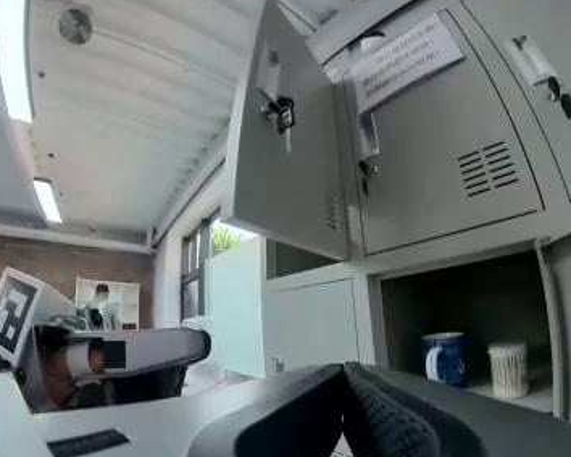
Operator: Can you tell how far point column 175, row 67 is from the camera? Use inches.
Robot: Approximately 61.1 in.
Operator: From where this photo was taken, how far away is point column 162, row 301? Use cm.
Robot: 372.4 cm, roughly.
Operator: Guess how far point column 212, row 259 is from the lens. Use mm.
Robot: 3046 mm or so.
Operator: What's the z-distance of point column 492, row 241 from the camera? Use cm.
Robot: About 21.8 cm from the camera.
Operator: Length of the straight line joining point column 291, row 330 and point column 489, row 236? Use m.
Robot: I'd say 0.404 m.
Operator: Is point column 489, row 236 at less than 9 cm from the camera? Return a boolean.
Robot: False
